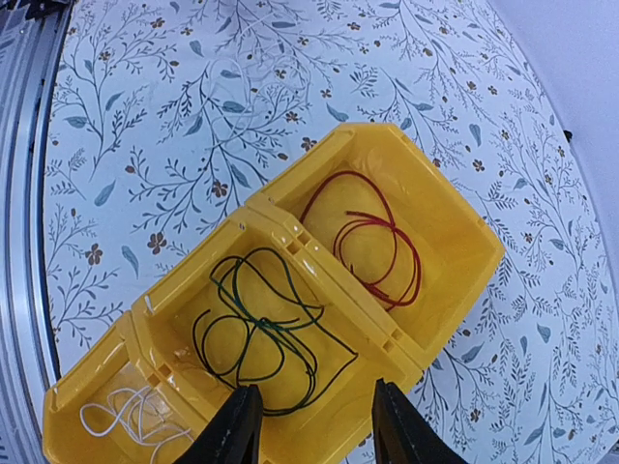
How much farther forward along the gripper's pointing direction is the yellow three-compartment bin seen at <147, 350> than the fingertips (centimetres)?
approx. 6.6 cm
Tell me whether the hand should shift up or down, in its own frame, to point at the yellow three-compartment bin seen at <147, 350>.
down
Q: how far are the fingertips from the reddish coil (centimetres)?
approx. 22.2 cm
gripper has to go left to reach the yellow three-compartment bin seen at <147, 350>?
yes
